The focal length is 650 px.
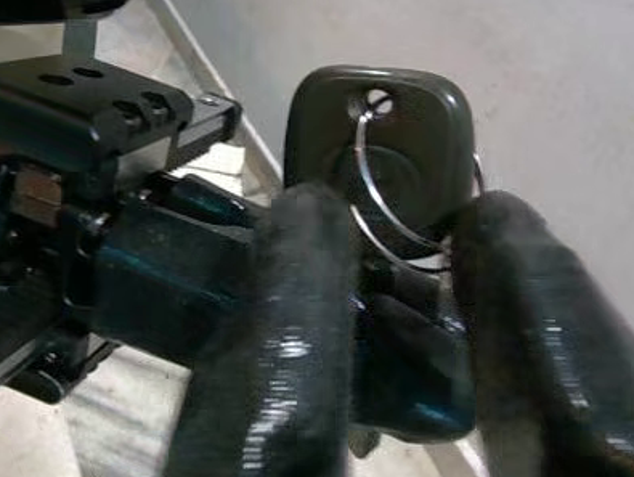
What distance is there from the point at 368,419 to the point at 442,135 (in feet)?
0.168

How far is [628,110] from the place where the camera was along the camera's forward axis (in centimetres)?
67.8

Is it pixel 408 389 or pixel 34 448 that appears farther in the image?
pixel 34 448

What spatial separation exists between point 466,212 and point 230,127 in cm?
9.1

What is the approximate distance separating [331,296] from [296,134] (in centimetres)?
5.3

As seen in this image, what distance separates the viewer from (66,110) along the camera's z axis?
0.113 metres

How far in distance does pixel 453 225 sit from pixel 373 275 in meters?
0.021

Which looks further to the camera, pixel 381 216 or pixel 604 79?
pixel 604 79

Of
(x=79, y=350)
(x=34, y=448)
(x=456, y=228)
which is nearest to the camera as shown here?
(x=456, y=228)

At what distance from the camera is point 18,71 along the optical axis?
12.4 cm

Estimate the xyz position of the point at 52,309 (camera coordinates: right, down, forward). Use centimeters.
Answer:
(-4.8, 1.3, 12.4)

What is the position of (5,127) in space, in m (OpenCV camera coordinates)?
(-0.053, -0.019, 0.115)

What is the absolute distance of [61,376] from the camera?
134 millimetres

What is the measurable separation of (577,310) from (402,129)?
0.180 ft

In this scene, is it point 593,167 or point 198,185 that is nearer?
point 198,185

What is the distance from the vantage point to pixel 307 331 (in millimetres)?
67

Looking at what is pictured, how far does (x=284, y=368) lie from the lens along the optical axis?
6.4 centimetres

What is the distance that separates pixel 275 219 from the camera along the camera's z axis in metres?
0.094

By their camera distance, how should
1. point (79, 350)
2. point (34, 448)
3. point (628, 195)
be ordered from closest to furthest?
1. point (79, 350)
2. point (628, 195)
3. point (34, 448)

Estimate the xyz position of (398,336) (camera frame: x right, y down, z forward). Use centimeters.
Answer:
(1.5, 1.7, 11.5)

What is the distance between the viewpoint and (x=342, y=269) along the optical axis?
0.257 feet

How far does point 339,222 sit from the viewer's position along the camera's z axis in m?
0.094

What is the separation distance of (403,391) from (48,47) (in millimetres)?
101
